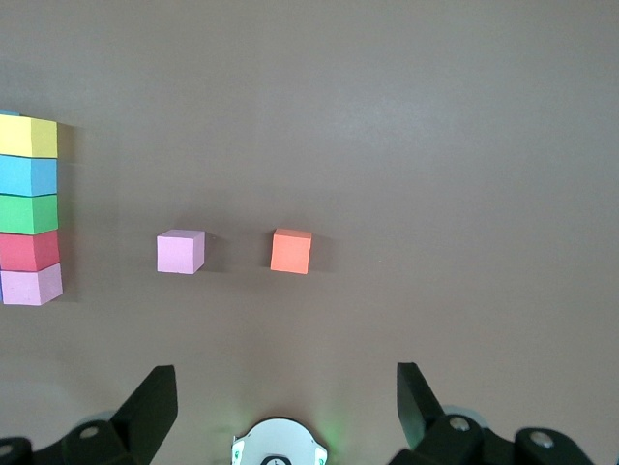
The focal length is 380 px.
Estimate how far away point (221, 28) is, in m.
0.598
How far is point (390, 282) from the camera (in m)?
0.679
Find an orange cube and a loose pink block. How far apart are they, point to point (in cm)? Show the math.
Orange cube: pixel (291, 251), depth ≈ 60.9 cm
Loose pink block: pixel (181, 252), depth ≈ 60.5 cm
Offset in the image plane ≈ 17.8 cm
Depth offset = 60.9 - 60.5 = 0.4 cm
Straight-line distance = √(offset in the image plane² + depth offset²) = √(17.8² + 0.4²) = 17.8 cm
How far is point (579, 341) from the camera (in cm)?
69.7
